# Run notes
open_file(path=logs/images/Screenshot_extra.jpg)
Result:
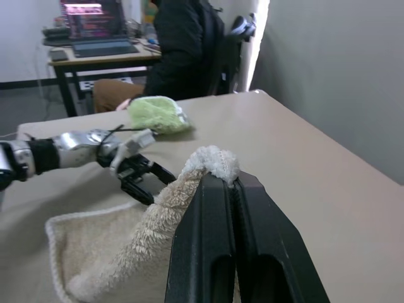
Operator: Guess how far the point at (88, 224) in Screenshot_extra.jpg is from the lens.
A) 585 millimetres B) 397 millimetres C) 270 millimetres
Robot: B
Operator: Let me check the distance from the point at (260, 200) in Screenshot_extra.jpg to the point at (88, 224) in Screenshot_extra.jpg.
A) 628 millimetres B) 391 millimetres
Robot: B
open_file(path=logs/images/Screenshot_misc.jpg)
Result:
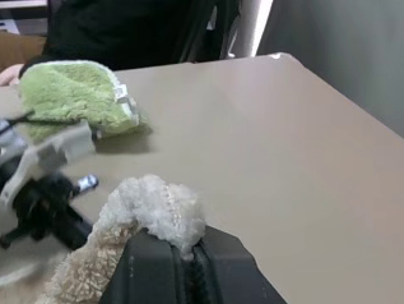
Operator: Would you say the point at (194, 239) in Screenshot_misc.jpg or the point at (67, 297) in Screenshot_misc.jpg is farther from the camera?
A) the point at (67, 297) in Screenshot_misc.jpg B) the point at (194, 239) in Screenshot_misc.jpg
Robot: A
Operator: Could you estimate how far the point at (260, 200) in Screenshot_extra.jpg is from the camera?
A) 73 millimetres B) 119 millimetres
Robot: A
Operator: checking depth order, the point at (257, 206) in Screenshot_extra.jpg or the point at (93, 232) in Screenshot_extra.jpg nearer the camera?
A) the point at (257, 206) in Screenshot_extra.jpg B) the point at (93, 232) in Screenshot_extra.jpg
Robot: A
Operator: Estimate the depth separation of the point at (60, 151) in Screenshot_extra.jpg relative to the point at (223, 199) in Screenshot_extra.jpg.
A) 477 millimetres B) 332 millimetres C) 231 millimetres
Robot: B
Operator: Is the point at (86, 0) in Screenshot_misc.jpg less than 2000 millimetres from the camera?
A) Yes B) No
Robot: A
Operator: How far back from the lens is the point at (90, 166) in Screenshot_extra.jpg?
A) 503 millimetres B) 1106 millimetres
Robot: A
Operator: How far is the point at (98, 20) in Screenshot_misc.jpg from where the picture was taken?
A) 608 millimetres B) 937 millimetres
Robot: B
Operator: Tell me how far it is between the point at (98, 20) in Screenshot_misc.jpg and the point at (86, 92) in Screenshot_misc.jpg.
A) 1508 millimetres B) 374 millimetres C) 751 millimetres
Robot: B
